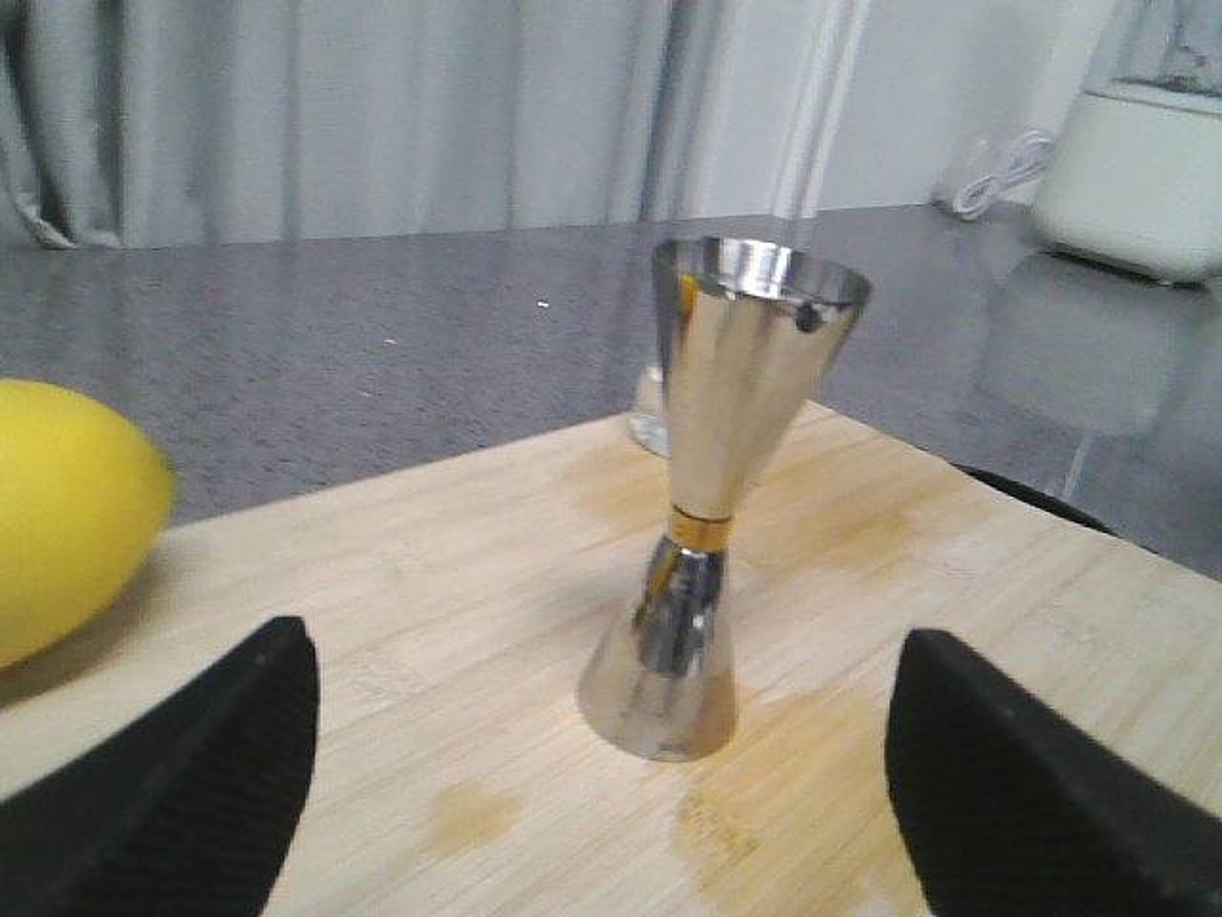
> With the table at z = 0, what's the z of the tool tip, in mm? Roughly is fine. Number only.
80
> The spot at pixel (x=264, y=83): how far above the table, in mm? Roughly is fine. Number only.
86
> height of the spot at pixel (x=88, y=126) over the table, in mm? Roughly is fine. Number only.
59
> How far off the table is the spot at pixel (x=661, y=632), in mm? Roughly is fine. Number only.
27
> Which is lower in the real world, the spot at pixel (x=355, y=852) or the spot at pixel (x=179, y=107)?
spot at pixel (x=355, y=852)
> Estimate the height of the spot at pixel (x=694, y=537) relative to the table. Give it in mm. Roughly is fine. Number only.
51
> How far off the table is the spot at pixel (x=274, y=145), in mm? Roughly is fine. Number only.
48
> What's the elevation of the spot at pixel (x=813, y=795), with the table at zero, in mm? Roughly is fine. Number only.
0
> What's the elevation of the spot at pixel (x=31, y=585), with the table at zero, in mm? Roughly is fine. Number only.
33
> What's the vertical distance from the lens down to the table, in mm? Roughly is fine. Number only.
154
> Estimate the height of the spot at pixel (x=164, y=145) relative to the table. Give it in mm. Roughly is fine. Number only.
49
